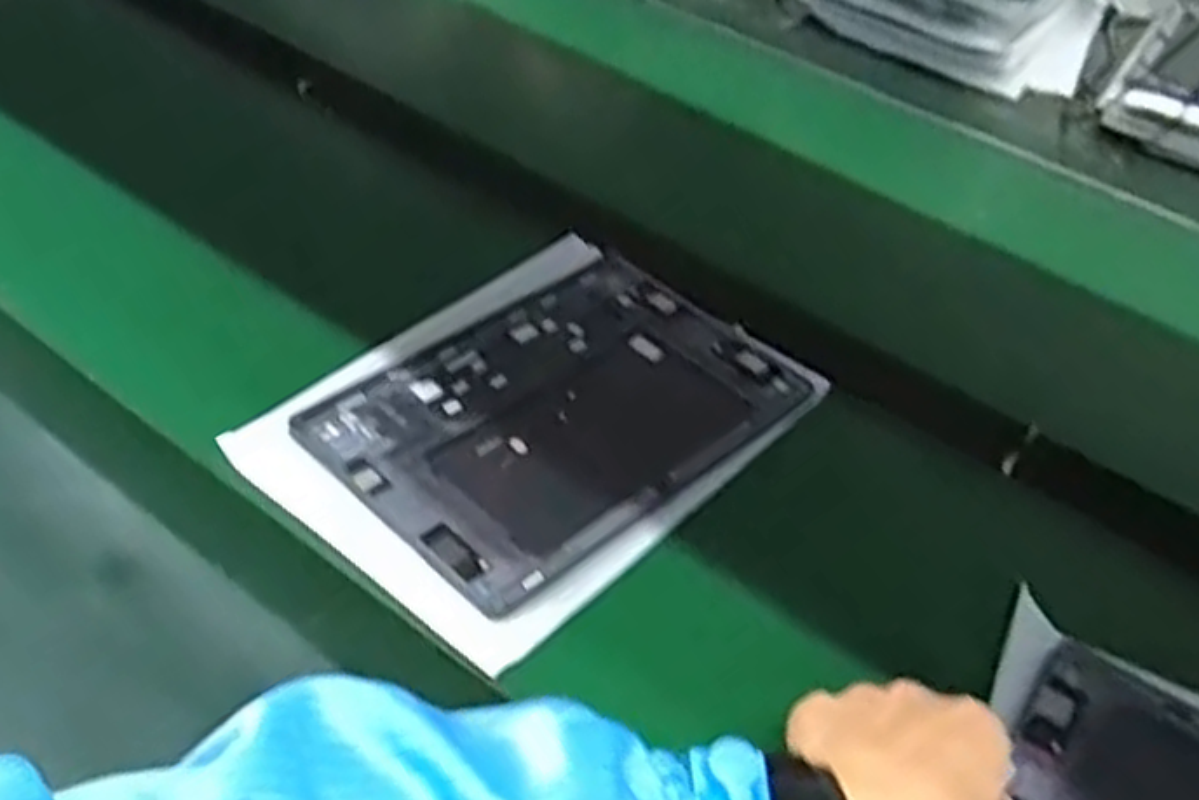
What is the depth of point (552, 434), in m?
0.651
